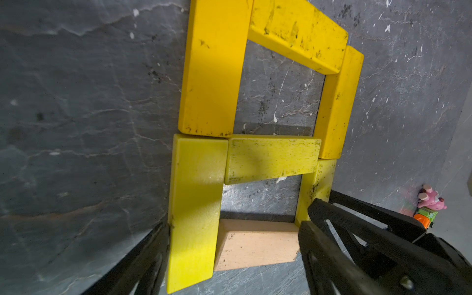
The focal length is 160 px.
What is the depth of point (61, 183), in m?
0.077
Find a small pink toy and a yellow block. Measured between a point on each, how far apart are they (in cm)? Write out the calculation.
Small pink toy: at (426, 197), depth ≈ 37.5 cm
Yellow block: at (199, 154), depth ≈ 9.0 cm
Gap in the image plane ≈ 47.1 cm
Depth gap = 37.5 − 9.0 = 28.5 cm
Straight-line distance = √(gap in the image plane² + depth gap²) = √(47.1² + 28.5²) = 55.1 cm
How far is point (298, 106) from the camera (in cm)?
14.0
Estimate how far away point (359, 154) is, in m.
0.210
